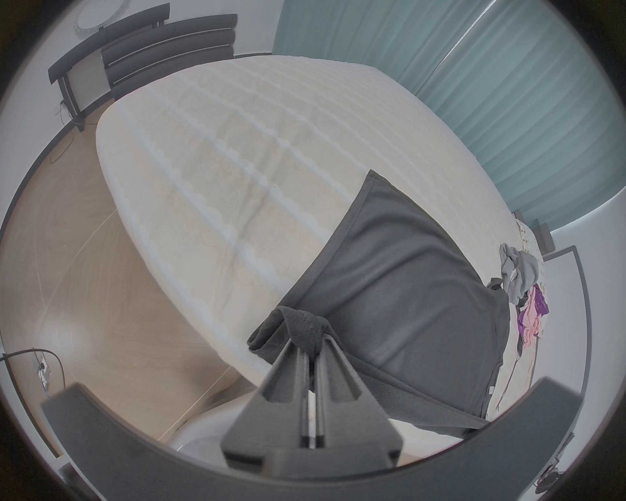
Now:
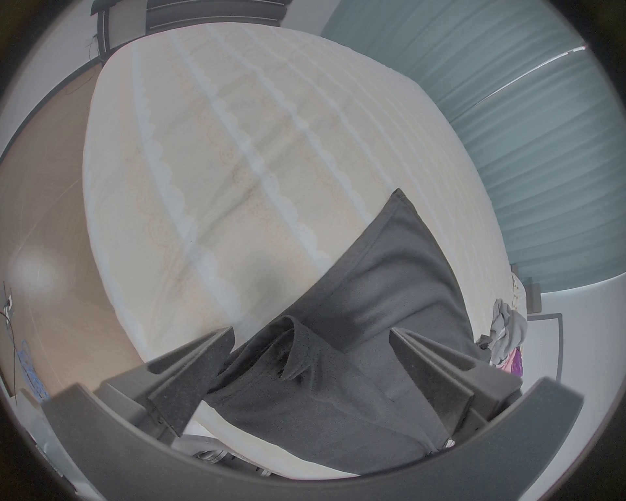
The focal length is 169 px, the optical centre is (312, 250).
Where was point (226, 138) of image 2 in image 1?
[235, 167]
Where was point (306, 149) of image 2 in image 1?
[293, 161]
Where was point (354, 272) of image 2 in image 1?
[349, 237]
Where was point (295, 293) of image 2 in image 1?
[310, 257]
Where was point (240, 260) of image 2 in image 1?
[269, 243]
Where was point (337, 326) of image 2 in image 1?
[345, 275]
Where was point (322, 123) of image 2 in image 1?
[299, 137]
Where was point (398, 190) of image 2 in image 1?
[370, 171]
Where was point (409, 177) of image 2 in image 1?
[379, 158]
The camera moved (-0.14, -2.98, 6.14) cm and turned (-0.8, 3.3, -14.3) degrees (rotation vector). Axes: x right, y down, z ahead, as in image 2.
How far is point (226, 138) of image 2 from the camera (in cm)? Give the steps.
Same point in image 1: (235, 167)
Lens distortion: too large to triangulate
Depth ≈ 13.0 cm
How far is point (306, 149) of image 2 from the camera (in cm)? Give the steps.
Same point in image 1: (293, 161)
Lens distortion: too large to triangulate
Depth ≈ 16.5 cm
